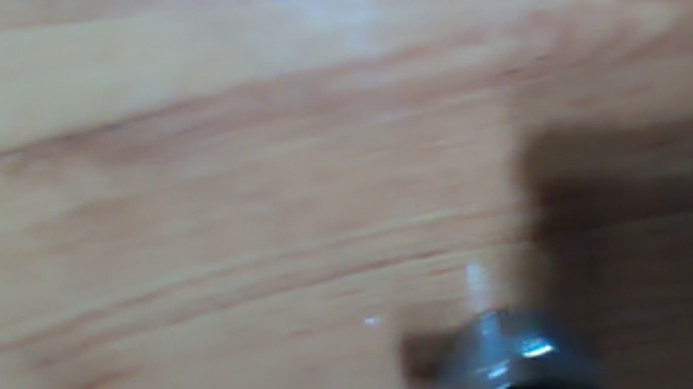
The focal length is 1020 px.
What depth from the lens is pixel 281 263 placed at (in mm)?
391

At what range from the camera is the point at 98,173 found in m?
0.390

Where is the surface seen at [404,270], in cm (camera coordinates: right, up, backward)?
(2.2, -2.9, -38.8)

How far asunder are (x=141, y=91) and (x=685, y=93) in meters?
0.198

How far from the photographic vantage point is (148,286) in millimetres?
396

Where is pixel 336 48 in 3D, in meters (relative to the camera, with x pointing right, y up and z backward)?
(-0.003, 0.053, -0.375)

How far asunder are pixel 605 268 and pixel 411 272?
74mm

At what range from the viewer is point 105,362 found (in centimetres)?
40.3

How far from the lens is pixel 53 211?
0.394 metres

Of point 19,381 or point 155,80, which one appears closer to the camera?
point 155,80

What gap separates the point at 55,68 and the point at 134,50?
0.030 m

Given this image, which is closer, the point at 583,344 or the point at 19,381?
the point at 583,344

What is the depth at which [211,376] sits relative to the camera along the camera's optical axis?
1.317 feet

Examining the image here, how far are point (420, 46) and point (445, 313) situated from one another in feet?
0.332

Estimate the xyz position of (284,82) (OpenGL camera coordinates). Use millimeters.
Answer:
(-22, 41, -379)

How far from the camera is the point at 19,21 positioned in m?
0.382

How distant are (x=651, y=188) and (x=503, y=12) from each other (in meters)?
0.085

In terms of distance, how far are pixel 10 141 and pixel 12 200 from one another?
0.072 ft

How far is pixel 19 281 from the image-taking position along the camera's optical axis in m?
0.400

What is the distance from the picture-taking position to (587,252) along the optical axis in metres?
0.381
